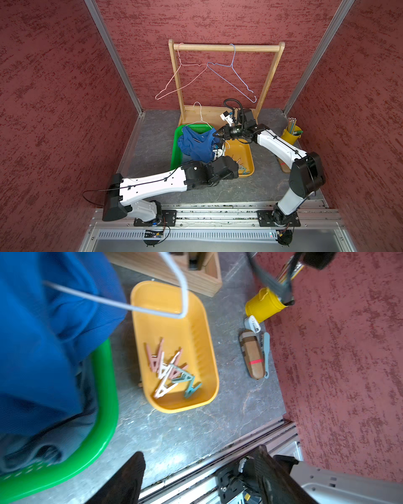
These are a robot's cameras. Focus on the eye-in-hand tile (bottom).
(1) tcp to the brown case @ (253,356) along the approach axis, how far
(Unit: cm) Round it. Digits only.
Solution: 38
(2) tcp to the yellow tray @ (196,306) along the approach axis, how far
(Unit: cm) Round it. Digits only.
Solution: 32
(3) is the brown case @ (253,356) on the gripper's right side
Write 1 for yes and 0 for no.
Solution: 1
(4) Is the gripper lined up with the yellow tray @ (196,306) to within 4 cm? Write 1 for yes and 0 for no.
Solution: 0
